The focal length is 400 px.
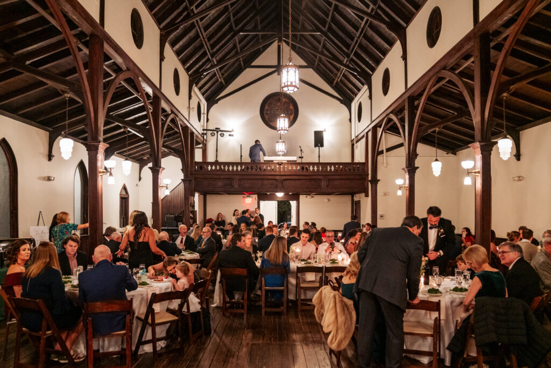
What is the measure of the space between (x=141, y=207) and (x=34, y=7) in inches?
549

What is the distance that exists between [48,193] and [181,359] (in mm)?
8124

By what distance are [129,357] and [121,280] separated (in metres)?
0.81

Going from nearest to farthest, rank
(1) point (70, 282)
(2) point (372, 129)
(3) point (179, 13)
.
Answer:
(1) point (70, 282) < (3) point (179, 13) < (2) point (372, 129)

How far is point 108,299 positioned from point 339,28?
1245 centimetres

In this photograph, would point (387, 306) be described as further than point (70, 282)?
No

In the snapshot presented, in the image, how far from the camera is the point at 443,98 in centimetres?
1156

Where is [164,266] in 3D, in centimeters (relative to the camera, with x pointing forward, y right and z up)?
(576, -158, -118)

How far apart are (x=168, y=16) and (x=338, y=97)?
990cm

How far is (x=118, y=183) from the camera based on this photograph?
661 inches

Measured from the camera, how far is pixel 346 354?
16.3 feet

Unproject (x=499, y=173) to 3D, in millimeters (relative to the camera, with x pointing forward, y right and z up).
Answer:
(12273, 6782, 326)

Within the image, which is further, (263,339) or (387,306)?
(263,339)

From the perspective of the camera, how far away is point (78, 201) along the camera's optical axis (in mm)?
13484

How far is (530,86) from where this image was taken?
9.30 meters

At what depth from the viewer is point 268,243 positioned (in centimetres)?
825

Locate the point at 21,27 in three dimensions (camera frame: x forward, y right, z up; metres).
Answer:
(7.08, -4.45, 2.73)

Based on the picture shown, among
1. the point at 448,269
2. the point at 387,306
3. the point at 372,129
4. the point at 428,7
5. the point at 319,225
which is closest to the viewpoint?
the point at 387,306

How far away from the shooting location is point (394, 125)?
15.5 meters

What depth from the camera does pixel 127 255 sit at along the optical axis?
8.74 metres

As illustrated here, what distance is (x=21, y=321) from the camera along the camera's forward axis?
14.6 ft

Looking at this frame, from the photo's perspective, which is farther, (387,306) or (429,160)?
(429,160)

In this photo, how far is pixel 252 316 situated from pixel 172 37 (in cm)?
889
